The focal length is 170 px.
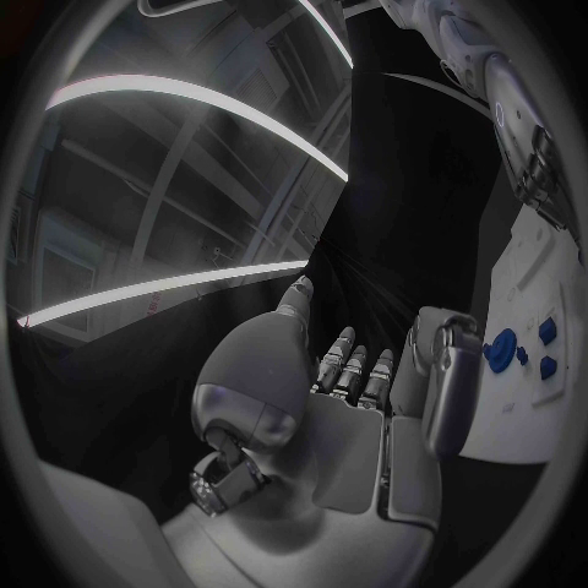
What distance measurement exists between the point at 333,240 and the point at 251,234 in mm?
1548

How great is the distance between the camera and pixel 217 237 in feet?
7.217

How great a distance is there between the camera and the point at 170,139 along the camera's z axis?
3.623ft

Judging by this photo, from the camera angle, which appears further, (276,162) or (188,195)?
(276,162)

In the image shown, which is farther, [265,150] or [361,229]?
[265,150]

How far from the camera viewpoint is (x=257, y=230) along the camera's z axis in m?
2.593

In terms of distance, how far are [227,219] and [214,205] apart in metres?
0.268

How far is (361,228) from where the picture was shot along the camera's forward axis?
1.338 metres

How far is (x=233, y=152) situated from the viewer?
1790mm

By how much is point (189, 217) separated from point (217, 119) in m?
1.051

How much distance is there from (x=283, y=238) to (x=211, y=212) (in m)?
1.420

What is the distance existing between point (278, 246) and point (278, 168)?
114.2 centimetres

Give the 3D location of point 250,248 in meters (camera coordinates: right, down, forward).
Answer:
(-0.763, -0.632, 2.643)

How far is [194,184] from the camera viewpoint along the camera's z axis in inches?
64.09

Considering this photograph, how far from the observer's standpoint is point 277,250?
3070 mm

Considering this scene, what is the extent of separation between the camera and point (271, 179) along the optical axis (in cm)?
238.5

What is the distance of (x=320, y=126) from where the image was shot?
2.237 meters

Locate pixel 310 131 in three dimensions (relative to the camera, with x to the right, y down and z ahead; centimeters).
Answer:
(23.8, -222.1, 228.1)

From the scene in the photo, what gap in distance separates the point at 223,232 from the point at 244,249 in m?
0.455

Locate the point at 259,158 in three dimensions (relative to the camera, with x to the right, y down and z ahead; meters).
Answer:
(-0.549, -1.612, 2.088)
